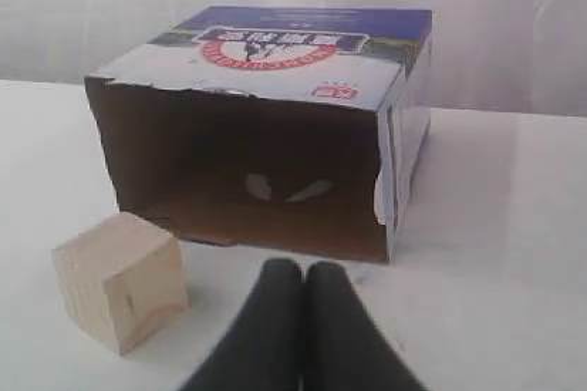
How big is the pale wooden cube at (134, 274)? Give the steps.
Real size ≈ 9.1 cm
Edges: (69, 312), (179, 250)
Size in the image = √((179 - 69)² + (312 - 250)²) = 126 px
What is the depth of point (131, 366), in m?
0.47
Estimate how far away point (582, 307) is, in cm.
48.0
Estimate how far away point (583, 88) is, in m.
0.79
